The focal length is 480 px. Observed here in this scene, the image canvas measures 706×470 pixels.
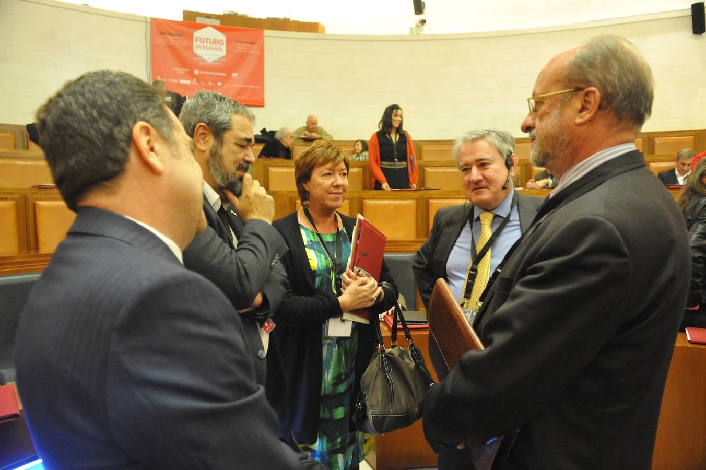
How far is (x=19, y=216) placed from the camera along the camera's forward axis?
9.81 ft

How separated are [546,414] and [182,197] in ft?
2.52

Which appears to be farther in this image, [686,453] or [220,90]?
[220,90]

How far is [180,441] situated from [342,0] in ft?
30.2

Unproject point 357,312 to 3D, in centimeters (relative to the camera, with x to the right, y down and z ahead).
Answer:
(2, 29, 177)

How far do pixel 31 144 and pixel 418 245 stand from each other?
18.9 feet

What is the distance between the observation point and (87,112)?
24.4 inches

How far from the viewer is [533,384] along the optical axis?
34.3 inches

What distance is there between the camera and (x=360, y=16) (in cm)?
862

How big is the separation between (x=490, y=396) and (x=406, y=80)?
25.6 ft

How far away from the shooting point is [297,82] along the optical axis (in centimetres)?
806

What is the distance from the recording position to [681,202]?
275 cm

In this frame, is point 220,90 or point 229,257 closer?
point 229,257

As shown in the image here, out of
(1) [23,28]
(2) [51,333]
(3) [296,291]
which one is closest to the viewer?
(2) [51,333]

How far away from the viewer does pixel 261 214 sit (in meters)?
1.34

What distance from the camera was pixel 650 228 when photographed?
0.85 metres

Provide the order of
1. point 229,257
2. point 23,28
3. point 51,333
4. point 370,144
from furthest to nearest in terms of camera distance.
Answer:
point 23,28, point 370,144, point 229,257, point 51,333

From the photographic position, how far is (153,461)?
20.9 inches

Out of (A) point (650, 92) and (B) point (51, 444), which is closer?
(B) point (51, 444)

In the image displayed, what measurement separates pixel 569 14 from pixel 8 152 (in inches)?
318

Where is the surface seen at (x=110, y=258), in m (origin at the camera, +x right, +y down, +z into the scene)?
(-0.29, 0.03, 0.57)

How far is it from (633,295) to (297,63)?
790 centimetres

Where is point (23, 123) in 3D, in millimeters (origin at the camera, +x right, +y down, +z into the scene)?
(-4736, -1604, 6871)
